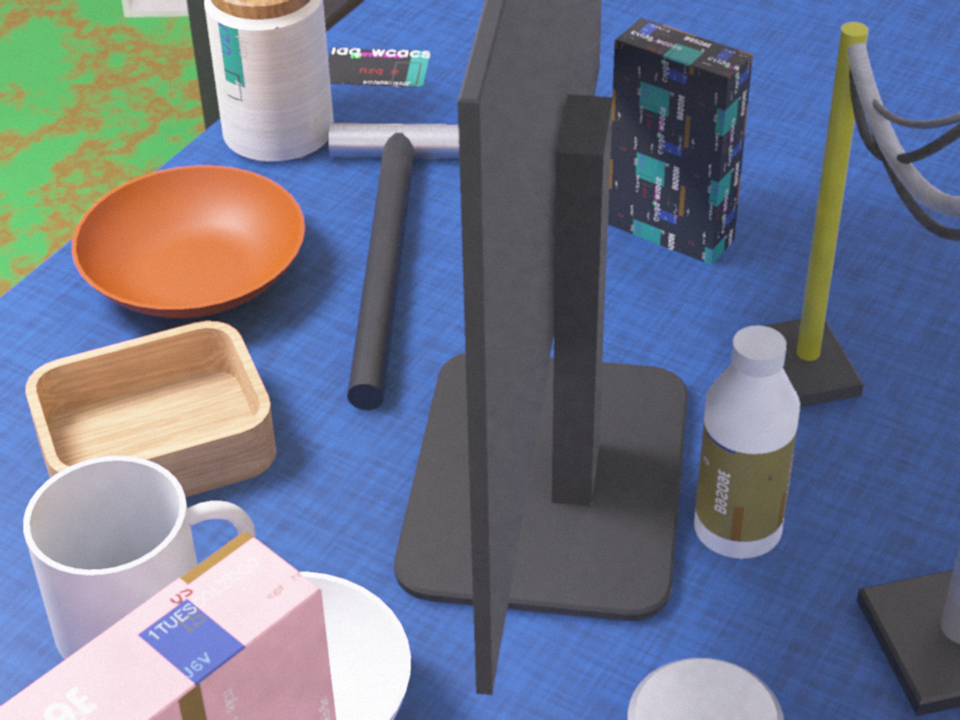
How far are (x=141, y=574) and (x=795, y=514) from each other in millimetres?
411

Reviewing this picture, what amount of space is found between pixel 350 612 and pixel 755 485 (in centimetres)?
25.0

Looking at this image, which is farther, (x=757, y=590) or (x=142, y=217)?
(x=142, y=217)

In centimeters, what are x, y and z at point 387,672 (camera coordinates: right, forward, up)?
(-5.2, 100.5, -17.7)

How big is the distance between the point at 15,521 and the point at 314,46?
0.45 m

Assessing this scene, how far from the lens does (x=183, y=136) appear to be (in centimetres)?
288.8

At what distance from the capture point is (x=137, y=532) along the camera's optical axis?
107.6 centimetres

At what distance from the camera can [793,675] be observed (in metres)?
1.03

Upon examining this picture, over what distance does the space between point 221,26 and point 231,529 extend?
1.369ft

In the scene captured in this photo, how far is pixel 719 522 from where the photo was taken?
1.08 metres

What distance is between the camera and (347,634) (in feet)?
3.38

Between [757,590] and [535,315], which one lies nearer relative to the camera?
[535,315]

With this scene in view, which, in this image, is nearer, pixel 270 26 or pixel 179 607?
pixel 179 607

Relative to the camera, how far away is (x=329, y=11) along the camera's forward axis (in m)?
2.60

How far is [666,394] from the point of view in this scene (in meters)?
1.19

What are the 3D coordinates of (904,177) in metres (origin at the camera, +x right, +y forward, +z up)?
(0.238, 0.994, 0.102)

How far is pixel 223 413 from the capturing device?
46.95 inches
